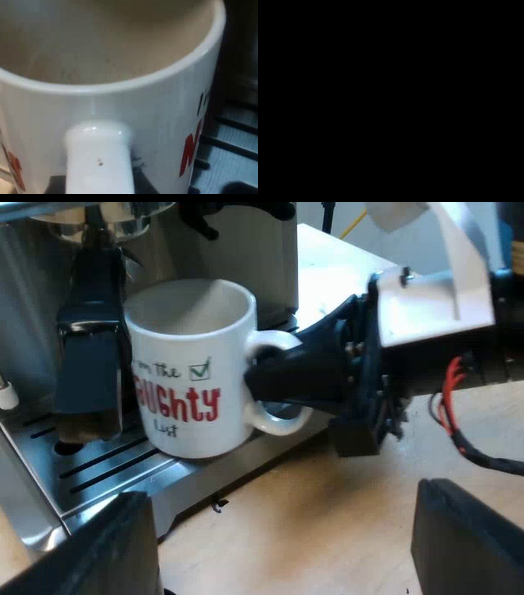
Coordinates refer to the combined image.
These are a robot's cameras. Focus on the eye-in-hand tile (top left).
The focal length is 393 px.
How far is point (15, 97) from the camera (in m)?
0.10
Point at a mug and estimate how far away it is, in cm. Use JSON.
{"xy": [91, 46], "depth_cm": 17.2}
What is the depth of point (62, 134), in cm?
11.0
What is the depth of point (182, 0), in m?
0.14
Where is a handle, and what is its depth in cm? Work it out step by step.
Position in the image: (99, 182)
Opposite edges: (65, 190), (134, 190)
Size in the image = 134 - 65 = 69 px
Physical size ≈ 1.6 cm
Depth = focal length × physical size / size in the image = 393 × 1.6 / 69 = 9.1 cm
